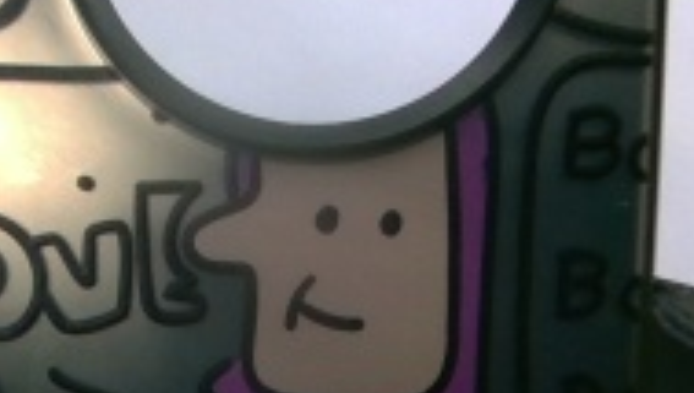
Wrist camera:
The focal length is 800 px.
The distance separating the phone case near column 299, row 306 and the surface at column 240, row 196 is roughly one centimetre.
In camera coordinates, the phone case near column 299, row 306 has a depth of seven centimetres.
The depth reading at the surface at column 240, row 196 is seven centimetres.
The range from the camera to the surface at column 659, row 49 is eight centimetres.
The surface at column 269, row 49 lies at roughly twenty-nine centimetres from the camera.
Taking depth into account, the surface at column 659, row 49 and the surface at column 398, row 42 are twenty-one centimetres apart.
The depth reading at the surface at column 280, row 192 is seven centimetres.
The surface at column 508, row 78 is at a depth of eight centimetres.
